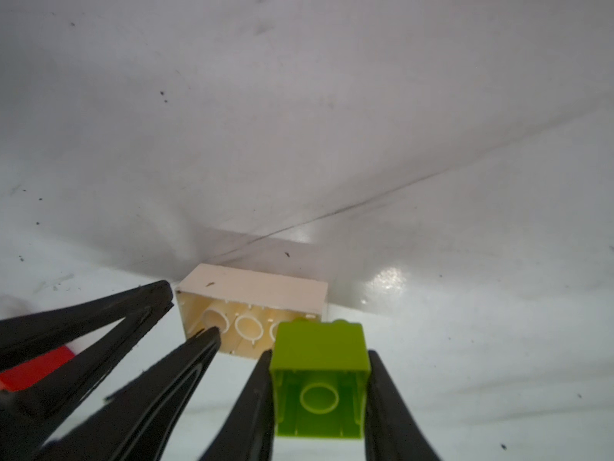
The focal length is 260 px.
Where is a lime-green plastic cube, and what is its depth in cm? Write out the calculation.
Pixel: (319, 363)
Endpoints: (272, 377), (367, 379)
Size in pixels = √((367 − 272)² + (379 − 377)²) = 95 px
Actual size ≈ 3.0 cm
Distance = focal length × actual size / size in pixels = 260 × 3.0 / 95 = 8.2 cm
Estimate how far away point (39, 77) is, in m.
0.110
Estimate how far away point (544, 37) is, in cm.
7.5
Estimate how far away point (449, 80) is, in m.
0.083
